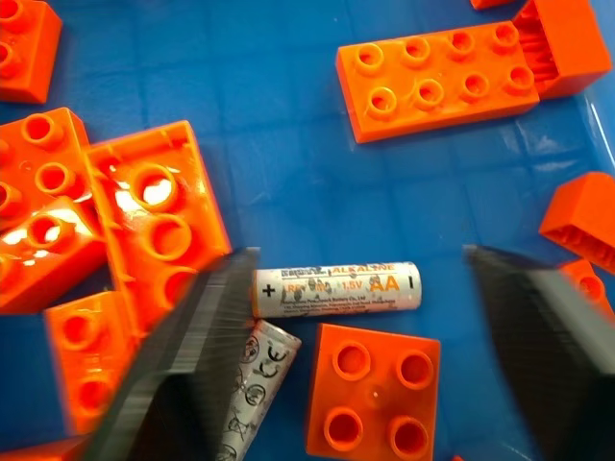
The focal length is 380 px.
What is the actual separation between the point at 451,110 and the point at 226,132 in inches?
3.07

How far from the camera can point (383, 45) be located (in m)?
0.131

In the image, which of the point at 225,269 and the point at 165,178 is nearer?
the point at 225,269

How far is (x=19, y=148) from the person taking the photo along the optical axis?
4.46 inches

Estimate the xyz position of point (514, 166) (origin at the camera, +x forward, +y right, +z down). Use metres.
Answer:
(0.136, 0.077, -0.023)

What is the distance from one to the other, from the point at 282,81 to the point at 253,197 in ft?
0.152

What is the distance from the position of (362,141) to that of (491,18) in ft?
0.248

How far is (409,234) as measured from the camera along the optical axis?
12.9 centimetres

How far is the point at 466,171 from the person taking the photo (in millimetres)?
135

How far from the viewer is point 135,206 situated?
0.109 m

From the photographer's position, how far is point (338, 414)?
0.100m

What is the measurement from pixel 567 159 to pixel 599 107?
1.03 inches

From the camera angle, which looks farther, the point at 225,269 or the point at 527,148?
the point at 527,148

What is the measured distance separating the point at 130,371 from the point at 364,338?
0.064m

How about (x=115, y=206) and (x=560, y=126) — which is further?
(x=560, y=126)

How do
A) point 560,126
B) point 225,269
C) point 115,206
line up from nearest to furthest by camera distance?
point 225,269 → point 115,206 → point 560,126

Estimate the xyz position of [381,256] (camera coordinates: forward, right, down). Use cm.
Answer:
(12.7, 2.6, 0.9)

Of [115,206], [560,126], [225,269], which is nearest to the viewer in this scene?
[225,269]

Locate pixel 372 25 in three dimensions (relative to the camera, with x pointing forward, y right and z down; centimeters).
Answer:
(14.6, 2.7, -8.0)

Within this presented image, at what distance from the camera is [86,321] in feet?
0.327

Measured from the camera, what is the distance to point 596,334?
0.200 feet

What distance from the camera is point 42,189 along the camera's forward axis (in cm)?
10.8
